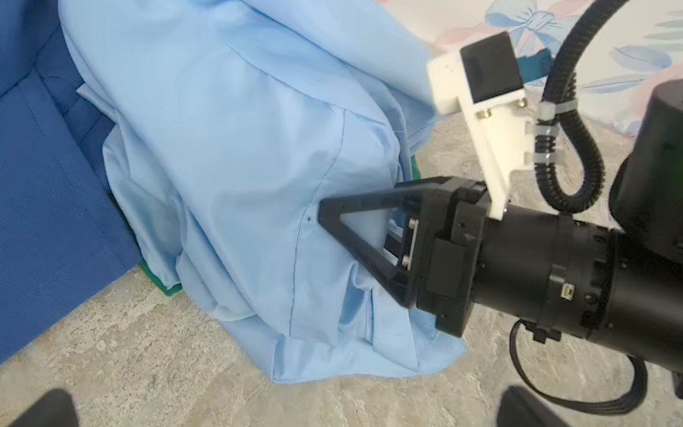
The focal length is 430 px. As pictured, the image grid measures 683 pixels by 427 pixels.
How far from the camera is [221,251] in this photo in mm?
263

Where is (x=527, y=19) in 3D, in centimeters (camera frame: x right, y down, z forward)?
(24.4, -24.4, 59.0)

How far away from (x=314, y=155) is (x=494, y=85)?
0.335 feet

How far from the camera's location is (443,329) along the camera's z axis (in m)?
0.238

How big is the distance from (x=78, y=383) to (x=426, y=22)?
0.549 meters

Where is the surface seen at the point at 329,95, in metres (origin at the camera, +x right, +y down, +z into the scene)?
(-0.008, -0.066, 0.255)

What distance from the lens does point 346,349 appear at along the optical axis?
31.5cm

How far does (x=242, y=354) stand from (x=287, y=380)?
3.8cm

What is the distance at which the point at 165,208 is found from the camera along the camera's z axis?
11.17 inches

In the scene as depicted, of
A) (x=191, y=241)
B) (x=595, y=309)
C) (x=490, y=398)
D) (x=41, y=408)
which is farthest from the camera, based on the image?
(x=490, y=398)

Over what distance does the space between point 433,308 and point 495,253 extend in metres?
0.042

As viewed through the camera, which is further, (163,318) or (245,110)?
(163,318)

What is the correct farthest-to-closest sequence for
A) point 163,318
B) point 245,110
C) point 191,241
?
point 163,318, point 191,241, point 245,110

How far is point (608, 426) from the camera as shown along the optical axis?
0.470 m

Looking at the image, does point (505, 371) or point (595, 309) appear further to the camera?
point (505, 371)

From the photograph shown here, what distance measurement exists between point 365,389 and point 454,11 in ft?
1.491

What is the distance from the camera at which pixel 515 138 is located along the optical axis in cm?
23.5

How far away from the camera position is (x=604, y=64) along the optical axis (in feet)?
2.132

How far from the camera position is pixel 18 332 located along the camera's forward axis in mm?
256

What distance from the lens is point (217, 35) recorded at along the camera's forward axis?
0.254m

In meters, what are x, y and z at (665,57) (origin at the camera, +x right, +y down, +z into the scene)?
(0.441, -0.205, 0.640)

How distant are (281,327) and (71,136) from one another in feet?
0.633

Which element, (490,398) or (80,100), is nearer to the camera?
(80,100)
